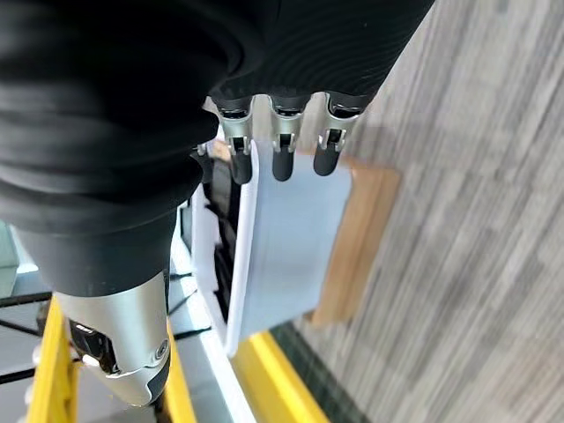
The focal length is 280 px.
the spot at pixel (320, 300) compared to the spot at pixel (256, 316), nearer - the spot at pixel (256, 316)
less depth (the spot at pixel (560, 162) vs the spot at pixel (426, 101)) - the spot at pixel (560, 162)
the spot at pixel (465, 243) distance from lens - 56.2 cm
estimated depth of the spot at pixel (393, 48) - 7.7 cm
